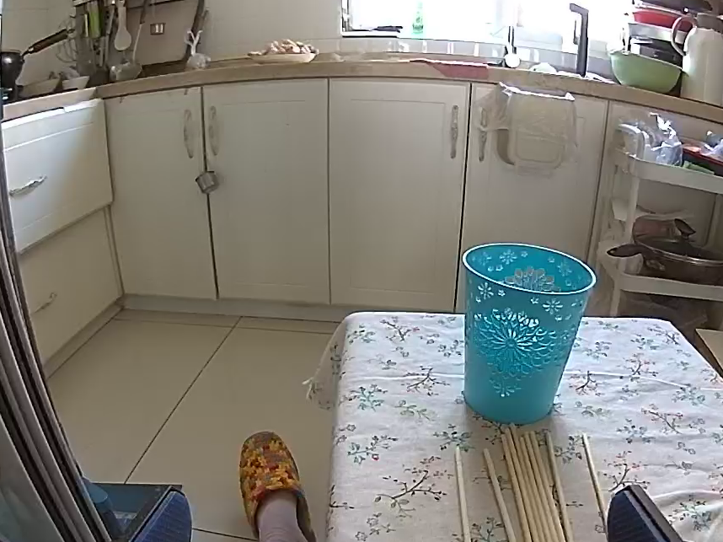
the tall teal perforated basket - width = 11 cm.
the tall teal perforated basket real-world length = 19 cm.
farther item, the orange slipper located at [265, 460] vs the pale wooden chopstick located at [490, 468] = The orange slipper.
